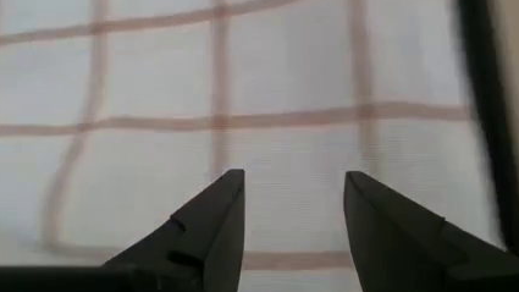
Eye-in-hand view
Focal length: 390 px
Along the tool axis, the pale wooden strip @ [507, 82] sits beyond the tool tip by 2.3 in.
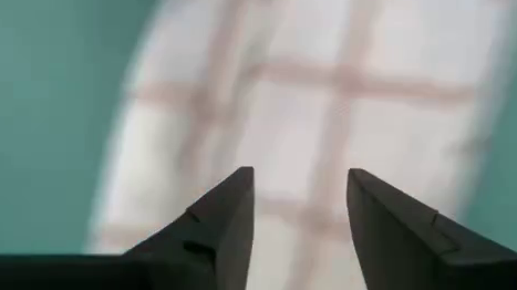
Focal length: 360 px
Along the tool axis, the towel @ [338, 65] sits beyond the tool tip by 3.2 in.
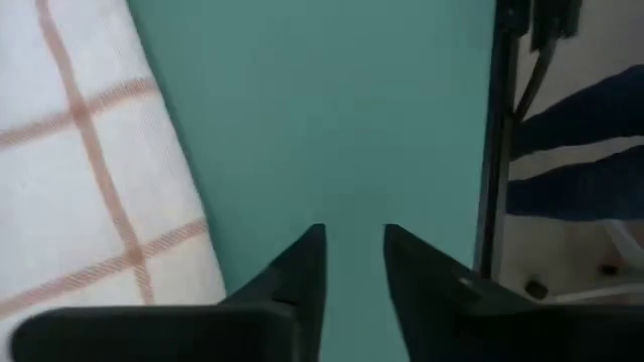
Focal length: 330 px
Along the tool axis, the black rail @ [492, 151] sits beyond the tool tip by 2.7 in.
